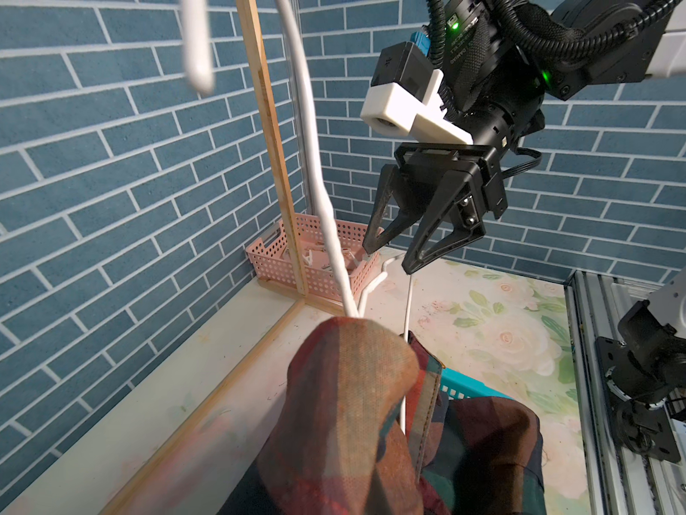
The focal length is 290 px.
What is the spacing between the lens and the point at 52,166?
382 mm

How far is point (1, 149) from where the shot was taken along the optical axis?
34.2cm

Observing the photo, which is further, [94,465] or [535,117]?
[94,465]

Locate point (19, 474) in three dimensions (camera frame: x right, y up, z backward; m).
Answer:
(-0.457, -0.285, -0.389)

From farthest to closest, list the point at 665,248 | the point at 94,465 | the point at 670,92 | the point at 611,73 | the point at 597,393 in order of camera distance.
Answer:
1. the point at 665,248
2. the point at 670,92
3. the point at 597,393
4. the point at 94,465
5. the point at 611,73

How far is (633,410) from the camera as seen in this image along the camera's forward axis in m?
0.41

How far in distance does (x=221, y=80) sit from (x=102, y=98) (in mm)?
221

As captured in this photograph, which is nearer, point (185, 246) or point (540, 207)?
point (185, 246)

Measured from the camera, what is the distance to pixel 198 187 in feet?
1.87

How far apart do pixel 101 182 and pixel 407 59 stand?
1.513 feet

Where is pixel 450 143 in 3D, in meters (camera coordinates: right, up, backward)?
(0.086, 0.085, -0.236)

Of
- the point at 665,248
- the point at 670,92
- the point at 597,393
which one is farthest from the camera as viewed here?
the point at 665,248

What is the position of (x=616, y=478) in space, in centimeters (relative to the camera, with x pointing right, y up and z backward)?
(36.5, -27.5, -36.3)

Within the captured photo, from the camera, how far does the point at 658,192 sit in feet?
1.79

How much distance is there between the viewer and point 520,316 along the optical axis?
0.59 metres

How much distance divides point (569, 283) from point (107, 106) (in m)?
0.95

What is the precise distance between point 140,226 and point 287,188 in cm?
24.9

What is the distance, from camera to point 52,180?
1.257ft

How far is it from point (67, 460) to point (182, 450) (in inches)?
6.79

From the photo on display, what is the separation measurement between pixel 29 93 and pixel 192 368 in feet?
1.39

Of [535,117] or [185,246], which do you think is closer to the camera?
[535,117]

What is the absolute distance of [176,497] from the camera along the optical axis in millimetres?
371

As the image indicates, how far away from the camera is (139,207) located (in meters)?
0.48
